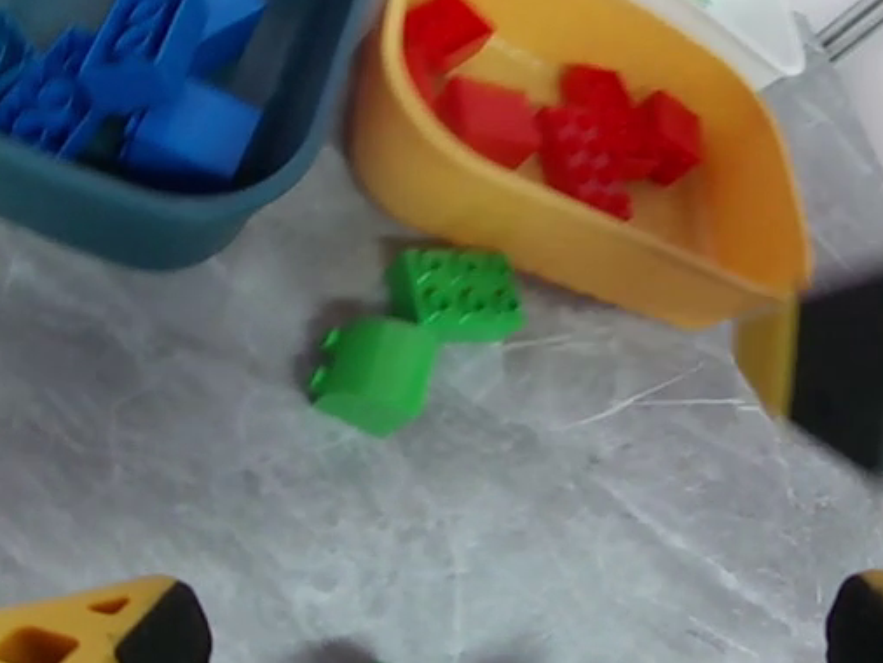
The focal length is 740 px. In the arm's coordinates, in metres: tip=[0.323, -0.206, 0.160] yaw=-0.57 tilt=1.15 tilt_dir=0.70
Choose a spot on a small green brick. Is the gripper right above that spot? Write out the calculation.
Small green brick: at (370, 382)
Spot straight below the gripper: (256, 640)
Gap right in the picture: about 0.022 m
Gap up in the picture: about 0.086 m
Picture right, in the arm's axes = (cos(yaw), sin(yaw)) = (cos(-0.57), sin(-0.57)) = (0.842, -0.540)
Picture up, in the arm's axes = (-sin(yaw), cos(yaw)) = (0.540, 0.842)
Move = gap right * picture right + gap up * picture up = 0.022 * (0.842, -0.540) + 0.086 * (0.540, 0.842) = (0.065, 0.061) m
Target = tip + move = (0.323, -0.206) + (0.065, 0.061) = (0.388, -0.145) m
Length of the move = sqrt(0.065^2 + 0.061^2) = 0.089 m
Lined up (within 0.02 m)? 0.089 >= 0.02, so no
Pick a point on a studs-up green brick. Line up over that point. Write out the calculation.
Studs-up green brick: at (458, 293)
Spot straight below the gripper: (256, 640)
Gap right in the picture: about 0.055 m
Gap up in the picture: about 0.135 m
Picture right, in the arm's axes = (cos(yaw), sin(yaw)) = (cos(-0.57), sin(-0.57)) = (0.842, -0.540)
Picture up, in the arm's axes = (-sin(yaw), cos(yaw)) = (0.540, 0.842)
Move = gap right * picture right + gap up * picture up = 0.055 * (0.842, -0.540) + 0.135 * (0.540, 0.842) = (0.119, 0.084) m
Target = tip + move = (0.323, -0.206) + (0.119, 0.084) = (0.442, -0.122) m
Length of the move = sqrt(0.119^2 + 0.084^2) = 0.146 m
Lined up before moving (within 0.02 m)? 0.146 >= 0.02, so no
